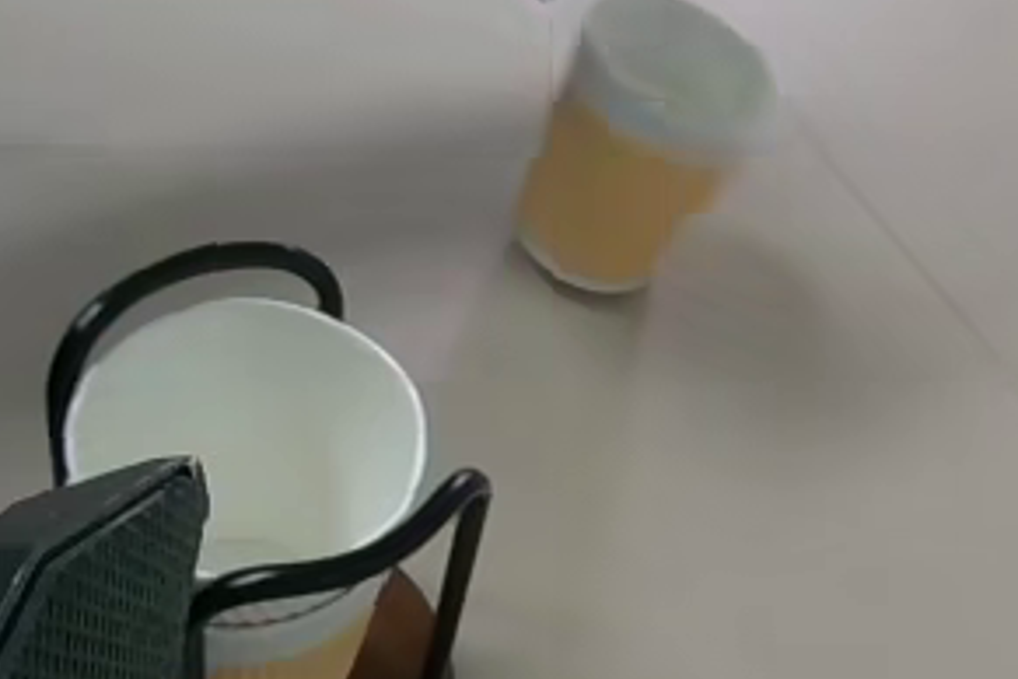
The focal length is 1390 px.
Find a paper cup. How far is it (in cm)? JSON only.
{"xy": [666, 106], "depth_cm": 42.4}
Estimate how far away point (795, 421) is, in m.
0.477
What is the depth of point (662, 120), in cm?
42.2
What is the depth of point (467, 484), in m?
0.270
